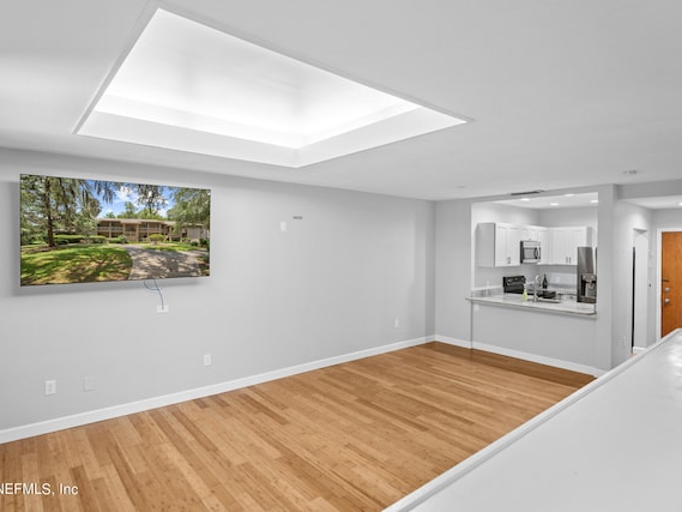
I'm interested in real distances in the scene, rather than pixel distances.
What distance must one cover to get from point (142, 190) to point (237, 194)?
1.09 meters

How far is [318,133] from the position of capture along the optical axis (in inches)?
161

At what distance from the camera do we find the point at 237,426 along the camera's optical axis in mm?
3662

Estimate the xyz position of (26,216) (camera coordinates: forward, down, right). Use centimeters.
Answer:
(325, -33, -258)

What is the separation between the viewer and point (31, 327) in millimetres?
3405

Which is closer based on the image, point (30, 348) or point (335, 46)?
point (335, 46)

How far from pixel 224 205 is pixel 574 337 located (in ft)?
15.7

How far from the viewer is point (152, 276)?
3.88m

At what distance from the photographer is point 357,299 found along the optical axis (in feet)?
19.3

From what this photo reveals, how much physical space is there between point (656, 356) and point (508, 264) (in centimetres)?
519

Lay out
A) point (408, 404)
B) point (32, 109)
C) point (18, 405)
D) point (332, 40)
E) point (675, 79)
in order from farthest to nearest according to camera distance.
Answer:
point (408, 404)
point (18, 405)
point (32, 109)
point (675, 79)
point (332, 40)

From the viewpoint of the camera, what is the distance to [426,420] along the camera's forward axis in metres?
3.86

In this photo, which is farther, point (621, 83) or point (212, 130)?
point (212, 130)

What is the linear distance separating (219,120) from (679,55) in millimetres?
3202

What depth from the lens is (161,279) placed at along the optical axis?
4074 millimetres

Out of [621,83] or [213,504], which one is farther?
[213,504]

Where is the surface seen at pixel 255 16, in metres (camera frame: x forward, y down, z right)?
(1.43, -0.85, -0.30)

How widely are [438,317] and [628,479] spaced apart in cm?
629

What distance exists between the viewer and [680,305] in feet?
21.9

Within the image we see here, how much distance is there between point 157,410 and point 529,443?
3.88m

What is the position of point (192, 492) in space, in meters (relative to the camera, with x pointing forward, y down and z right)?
(2.69, 1.58, -1.00)

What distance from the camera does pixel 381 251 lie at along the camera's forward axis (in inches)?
243

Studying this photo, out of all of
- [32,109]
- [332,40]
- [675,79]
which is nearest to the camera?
[332,40]
